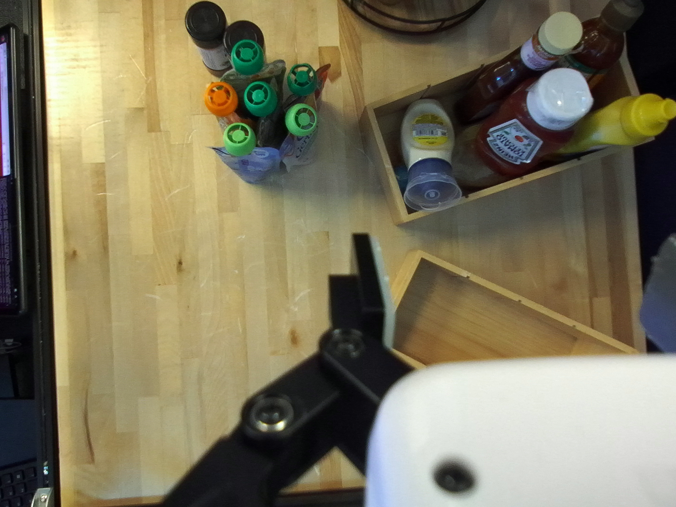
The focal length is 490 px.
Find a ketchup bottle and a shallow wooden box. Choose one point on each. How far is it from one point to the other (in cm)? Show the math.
Ketchup bottle: at (524, 133), depth ≈ 50.0 cm
Shallow wooden box: at (383, 111), depth ≈ 60.1 cm
Difference in the image plane ≈ 13.8 cm
Depth difference = 60.1 − 50.0 = 10.1 cm
Distance = √(difference in the image plane² + depth difference²) = √(13.8² + 10.1²) = 17.1 cm
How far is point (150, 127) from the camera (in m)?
0.634
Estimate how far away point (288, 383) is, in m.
0.102
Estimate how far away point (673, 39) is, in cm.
77.0
